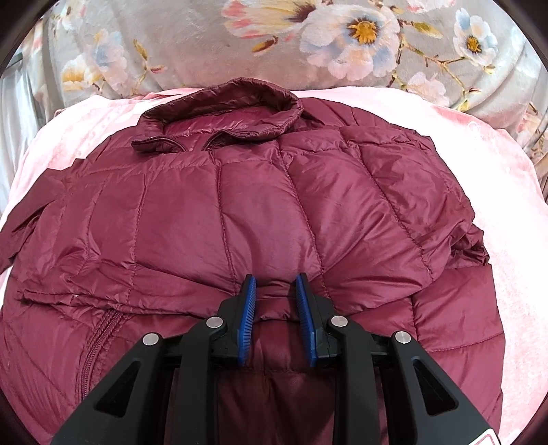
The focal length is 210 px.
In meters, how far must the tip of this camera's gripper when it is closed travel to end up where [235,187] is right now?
0.07

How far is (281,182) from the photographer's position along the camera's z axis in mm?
146

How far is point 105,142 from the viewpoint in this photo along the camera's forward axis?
9.70 inches

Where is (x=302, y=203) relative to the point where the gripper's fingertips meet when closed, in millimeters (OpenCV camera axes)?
(16, -54, 8)

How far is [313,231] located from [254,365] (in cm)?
8.1

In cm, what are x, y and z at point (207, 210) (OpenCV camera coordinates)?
(-4.5, -1.3, 13.5)

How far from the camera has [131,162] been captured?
0.20m

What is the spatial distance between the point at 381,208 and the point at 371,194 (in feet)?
0.04

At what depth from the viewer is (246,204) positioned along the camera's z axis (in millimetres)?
135

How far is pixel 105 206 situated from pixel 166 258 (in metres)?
0.10

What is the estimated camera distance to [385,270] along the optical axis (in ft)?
0.34

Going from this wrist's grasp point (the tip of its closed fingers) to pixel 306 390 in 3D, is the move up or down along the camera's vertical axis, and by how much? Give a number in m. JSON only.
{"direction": "down", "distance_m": 0.033}

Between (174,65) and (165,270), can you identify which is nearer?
(165,270)

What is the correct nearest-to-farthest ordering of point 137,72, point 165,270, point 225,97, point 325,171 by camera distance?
1. point 165,270
2. point 325,171
3. point 225,97
4. point 137,72

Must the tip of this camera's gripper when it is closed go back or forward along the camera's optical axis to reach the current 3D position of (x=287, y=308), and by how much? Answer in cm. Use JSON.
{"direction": "back", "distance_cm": 2.8}

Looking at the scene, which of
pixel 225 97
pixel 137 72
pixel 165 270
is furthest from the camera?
pixel 137 72

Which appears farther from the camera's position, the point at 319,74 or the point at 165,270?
the point at 319,74

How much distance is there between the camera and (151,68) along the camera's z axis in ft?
1.07

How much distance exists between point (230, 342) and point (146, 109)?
48.9 centimetres

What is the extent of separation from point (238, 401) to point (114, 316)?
0.09 meters

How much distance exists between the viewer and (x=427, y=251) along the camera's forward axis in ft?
0.34

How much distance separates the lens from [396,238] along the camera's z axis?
0.11 meters

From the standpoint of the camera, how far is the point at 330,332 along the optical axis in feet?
0.24

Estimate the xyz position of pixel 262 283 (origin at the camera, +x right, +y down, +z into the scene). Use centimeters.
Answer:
(-0.7, 2.9, 11.3)

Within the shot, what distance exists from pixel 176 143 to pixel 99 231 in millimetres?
130

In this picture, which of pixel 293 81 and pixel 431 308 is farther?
pixel 293 81

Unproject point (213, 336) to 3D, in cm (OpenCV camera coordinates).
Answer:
(-2.3, 3.9, 6.8)
